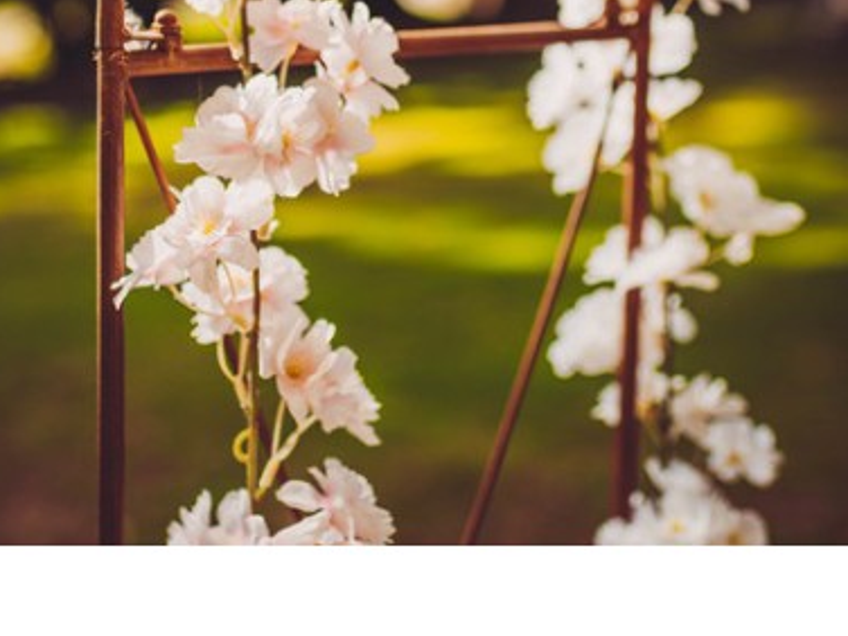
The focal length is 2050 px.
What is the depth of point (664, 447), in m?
1.570
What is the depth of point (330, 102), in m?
1.150
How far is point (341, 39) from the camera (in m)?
1.184
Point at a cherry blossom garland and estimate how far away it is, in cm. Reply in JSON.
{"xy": [260, 34], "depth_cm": 121.7}
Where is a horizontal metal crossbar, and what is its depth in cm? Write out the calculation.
Pixel: (411, 46)
Endpoints: (127, 59), (632, 28)
Span in the image = sqrt((632 - 127)^2 + (59 - 28)^2) = 506 px
Actual span ≈ 32.7 cm
Depth = focal length * actual span / span in the image = 2050 * 32.7 / 506 = 132.5 cm
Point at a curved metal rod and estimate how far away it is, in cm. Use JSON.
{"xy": [116, 48], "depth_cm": 119.3}
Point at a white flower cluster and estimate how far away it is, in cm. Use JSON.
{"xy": [587, 89], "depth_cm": 154.1}
